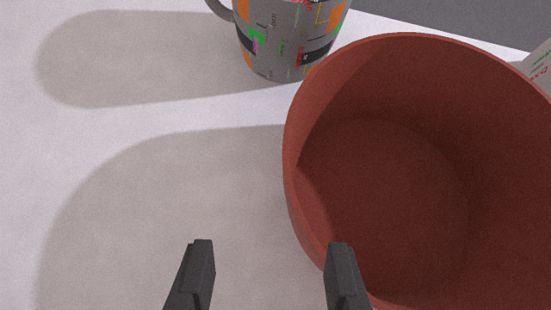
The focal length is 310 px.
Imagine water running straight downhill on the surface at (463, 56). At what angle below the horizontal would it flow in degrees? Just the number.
86
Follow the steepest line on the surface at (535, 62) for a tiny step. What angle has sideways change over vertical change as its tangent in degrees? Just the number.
0
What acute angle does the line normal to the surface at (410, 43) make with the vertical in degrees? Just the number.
86
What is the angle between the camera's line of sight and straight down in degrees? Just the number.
23
